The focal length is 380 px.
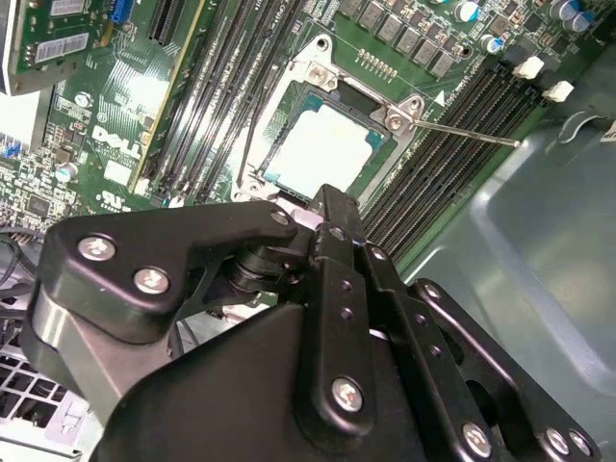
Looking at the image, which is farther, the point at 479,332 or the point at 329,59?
the point at 329,59

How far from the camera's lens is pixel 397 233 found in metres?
0.237

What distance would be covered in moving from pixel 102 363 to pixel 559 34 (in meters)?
0.226

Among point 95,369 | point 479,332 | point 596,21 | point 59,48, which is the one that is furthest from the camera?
point 596,21

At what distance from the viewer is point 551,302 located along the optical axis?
0.509 ft

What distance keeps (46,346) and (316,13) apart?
168mm

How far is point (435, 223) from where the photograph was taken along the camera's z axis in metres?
0.235

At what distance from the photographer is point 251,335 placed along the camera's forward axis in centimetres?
7.3

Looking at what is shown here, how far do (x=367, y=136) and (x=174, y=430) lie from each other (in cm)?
17.4

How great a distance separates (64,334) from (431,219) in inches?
7.98

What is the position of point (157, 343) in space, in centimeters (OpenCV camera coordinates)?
(-2.8, 2.1, 7.0)

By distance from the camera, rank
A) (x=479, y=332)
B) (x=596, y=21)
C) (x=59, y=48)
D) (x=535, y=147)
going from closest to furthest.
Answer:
(x=479, y=332), (x=59, y=48), (x=596, y=21), (x=535, y=147)

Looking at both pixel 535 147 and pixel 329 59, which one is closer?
pixel 329 59

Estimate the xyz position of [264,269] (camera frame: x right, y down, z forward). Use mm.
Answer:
(-12, 12, 109)

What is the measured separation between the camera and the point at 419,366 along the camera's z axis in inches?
3.11

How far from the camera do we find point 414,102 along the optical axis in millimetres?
197

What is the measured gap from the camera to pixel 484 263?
0.198 metres

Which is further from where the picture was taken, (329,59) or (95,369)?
(329,59)

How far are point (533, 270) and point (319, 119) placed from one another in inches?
4.87

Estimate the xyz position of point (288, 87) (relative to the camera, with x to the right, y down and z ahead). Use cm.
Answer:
(-0.9, -7.2, 19.2)

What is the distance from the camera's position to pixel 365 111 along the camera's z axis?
0.649ft

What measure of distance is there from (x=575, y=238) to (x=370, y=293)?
108 millimetres

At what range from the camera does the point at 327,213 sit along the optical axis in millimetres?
141
